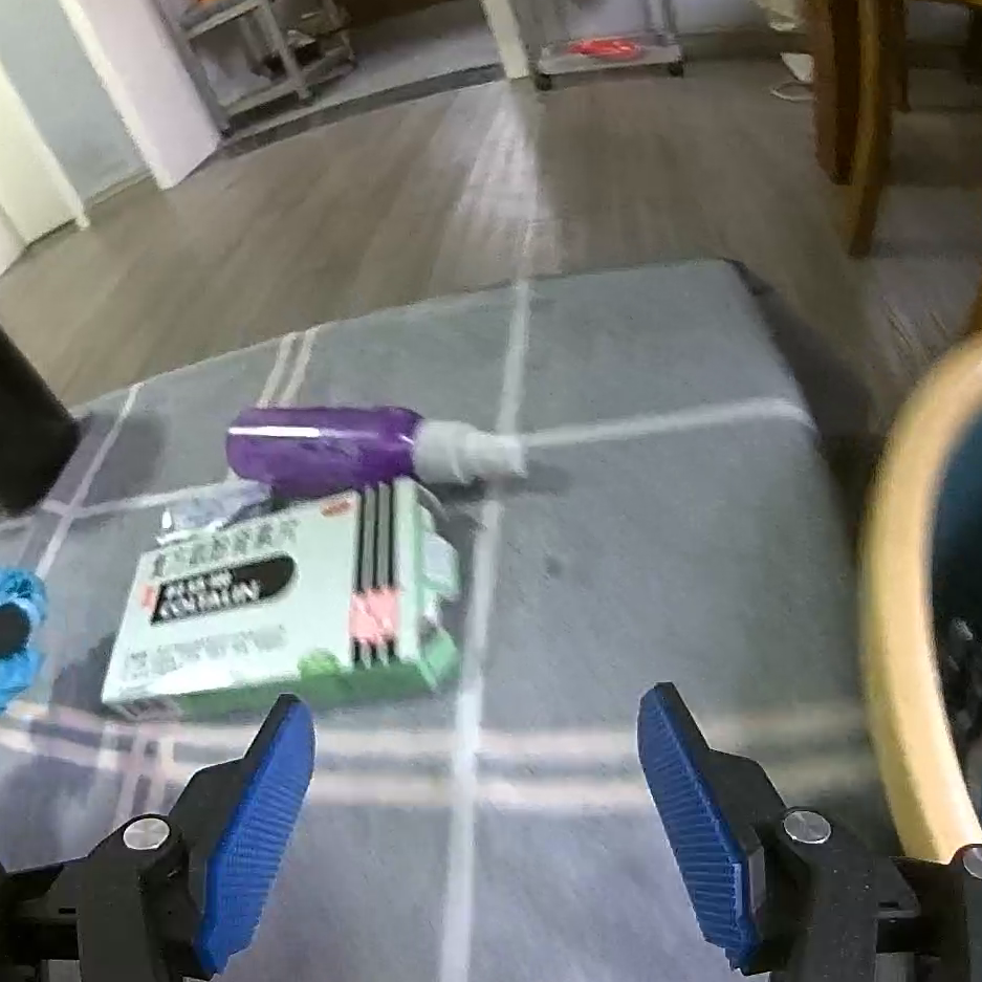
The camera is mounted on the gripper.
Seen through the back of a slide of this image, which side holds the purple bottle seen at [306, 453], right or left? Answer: right
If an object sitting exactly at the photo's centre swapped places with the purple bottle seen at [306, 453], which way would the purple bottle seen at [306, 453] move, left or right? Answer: right
